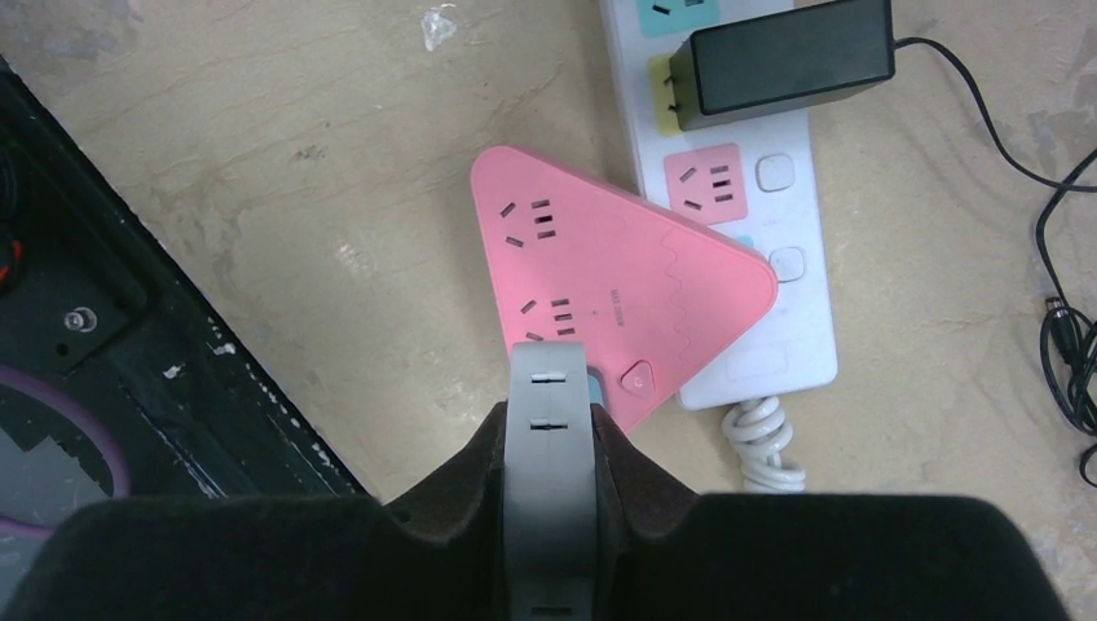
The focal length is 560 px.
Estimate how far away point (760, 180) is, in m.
0.250
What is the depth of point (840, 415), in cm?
29.9
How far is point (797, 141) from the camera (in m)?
0.247
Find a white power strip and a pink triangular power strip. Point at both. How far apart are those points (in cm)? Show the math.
White power strip: pixel (728, 174), depth ≈ 24.9 cm
Pink triangular power strip: pixel (619, 278), depth ≈ 23.0 cm
Gap in the image plane ≈ 7.0 cm
Depth gap = 24.9 - 23.0 = 1.9 cm
Distance = √(gap in the image plane² + depth gap²) = √(7.0² + 1.9²) = 7.3 cm
